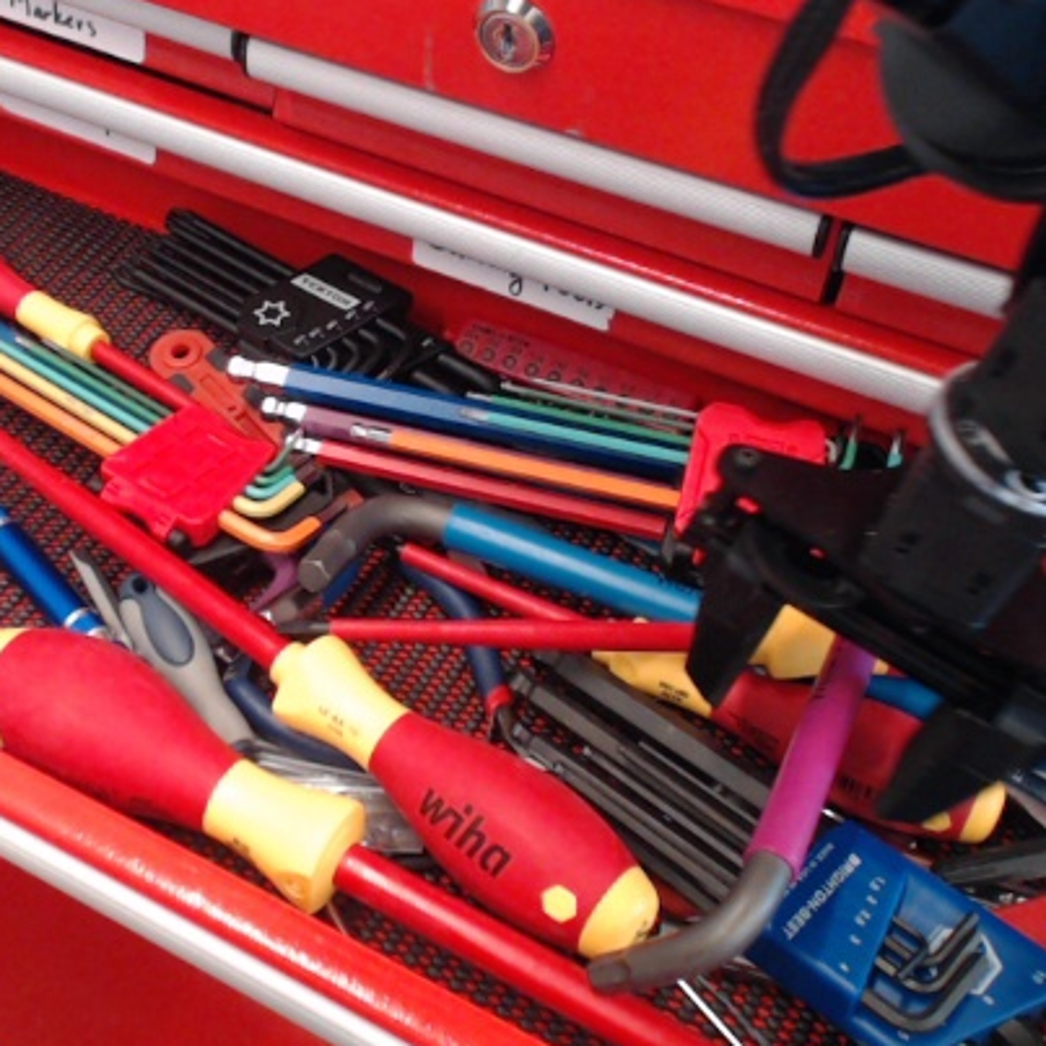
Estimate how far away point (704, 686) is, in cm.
38.5
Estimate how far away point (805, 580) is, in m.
0.36
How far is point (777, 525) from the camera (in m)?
0.36
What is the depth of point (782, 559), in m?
0.36
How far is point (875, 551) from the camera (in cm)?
33.7
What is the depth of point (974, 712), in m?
0.35
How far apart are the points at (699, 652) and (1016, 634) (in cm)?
7.3
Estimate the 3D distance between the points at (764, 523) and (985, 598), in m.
0.05
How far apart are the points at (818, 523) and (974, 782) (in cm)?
7.0
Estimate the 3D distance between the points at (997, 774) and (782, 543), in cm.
6.9
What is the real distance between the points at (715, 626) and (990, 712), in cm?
6.2
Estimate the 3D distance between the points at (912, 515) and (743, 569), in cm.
4.3
